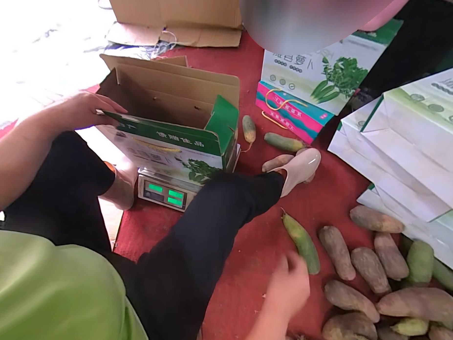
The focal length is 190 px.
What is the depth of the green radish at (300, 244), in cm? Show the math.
Endpoints: (281, 207), (317, 274)
Real size ≈ 25.9 cm
Size in pixels = √((317 - 281)² + (274 - 207)²) = 76 px
Depth = focal length × real size / size in pixels = 190 × 25.9 / 76 = 64.8 cm
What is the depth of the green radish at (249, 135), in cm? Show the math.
Endpoints: (247, 115), (246, 152)
Real size ≈ 16.2 cm
Size in pixels = √((247 - 246)² + (152 - 115)²) = 37 px
Depth = focal length × real size / size in pixels = 190 × 16.2 / 37 = 83.2 cm
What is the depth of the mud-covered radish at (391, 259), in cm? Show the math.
Endpoints: (377, 232), (400, 280)
Real size ≈ 17.1 cm
Size in pixels = √((400 - 377)² + (280 - 232)²) = 53 px
Depth = focal length × real size / size in pixels = 190 × 17.1 / 53 = 61.3 cm
